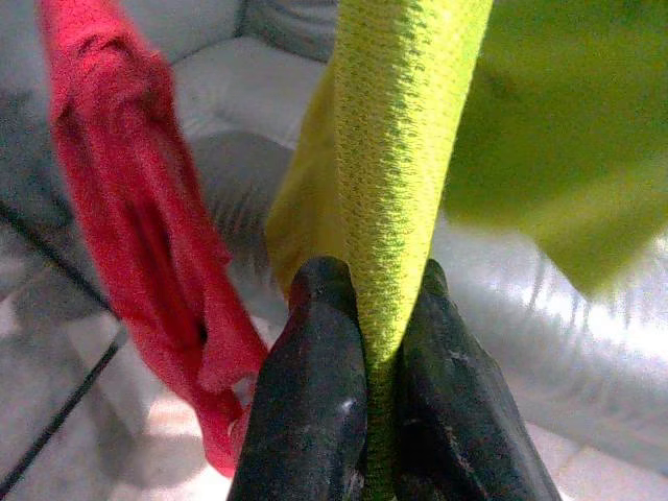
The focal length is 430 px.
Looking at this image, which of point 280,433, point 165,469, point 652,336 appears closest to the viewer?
point 280,433

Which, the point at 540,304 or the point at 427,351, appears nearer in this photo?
the point at 427,351

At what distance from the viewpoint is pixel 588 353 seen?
0.515 m

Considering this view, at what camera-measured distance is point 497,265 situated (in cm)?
55.1

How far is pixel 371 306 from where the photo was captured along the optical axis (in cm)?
6.4

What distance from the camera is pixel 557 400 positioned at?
0.598m

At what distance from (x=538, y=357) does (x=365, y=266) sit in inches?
21.63

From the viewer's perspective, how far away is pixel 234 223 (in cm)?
58.5

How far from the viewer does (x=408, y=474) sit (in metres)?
0.063

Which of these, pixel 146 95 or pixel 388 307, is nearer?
pixel 388 307

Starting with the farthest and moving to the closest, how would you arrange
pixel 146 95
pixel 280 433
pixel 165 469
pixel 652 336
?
pixel 165 469 → pixel 652 336 → pixel 146 95 → pixel 280 433

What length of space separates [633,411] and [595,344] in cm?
11.6

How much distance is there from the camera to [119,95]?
197 millimetres

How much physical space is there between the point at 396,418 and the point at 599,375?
0.569 metres

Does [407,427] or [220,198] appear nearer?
[407,427]

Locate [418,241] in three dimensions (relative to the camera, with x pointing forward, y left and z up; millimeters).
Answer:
(61, -12, 1)

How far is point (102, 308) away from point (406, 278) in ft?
3.317

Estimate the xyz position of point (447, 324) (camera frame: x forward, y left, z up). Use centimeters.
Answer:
(6.4, -1.7, -1.1)

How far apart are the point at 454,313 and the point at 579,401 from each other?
621mm

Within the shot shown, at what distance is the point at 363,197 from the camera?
0.059 meters

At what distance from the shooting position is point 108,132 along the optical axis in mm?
207

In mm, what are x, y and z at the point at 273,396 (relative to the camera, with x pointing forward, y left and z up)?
(59, 9, -20)
